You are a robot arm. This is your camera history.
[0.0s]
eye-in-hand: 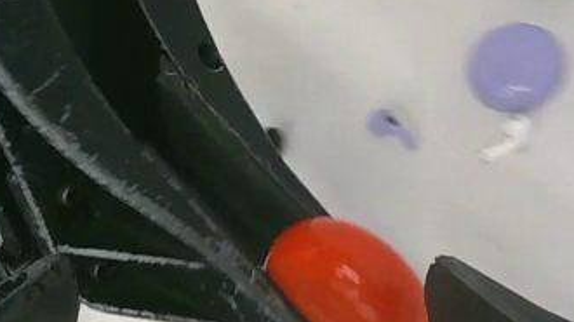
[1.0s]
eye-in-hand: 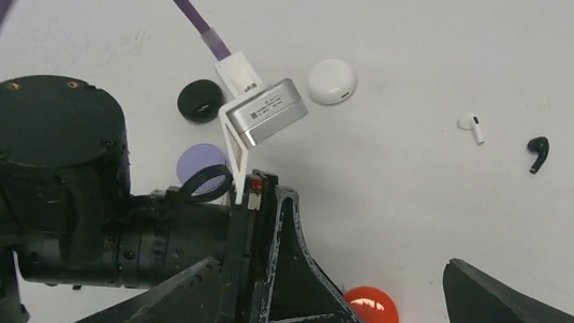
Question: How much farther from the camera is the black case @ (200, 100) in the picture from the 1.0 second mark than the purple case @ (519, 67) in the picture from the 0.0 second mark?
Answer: 6.8cm

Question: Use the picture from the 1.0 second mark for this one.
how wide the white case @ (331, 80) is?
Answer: 4.9cm

